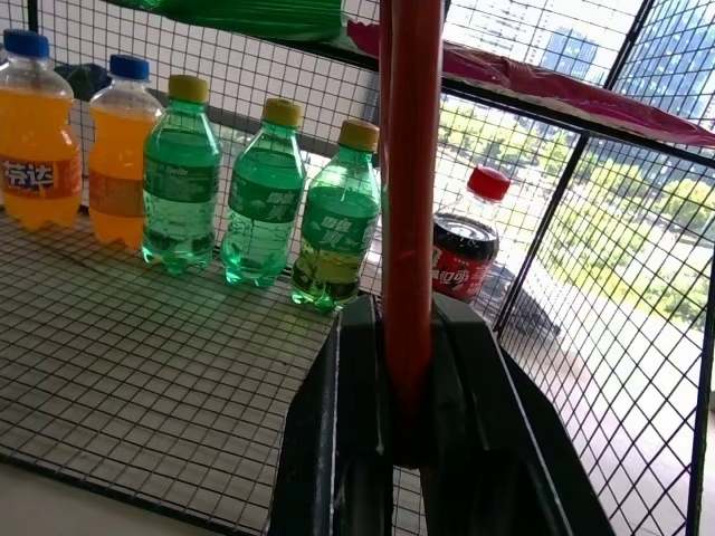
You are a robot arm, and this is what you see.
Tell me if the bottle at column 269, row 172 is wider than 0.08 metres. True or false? False.
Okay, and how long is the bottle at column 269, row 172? 0.152 metres.
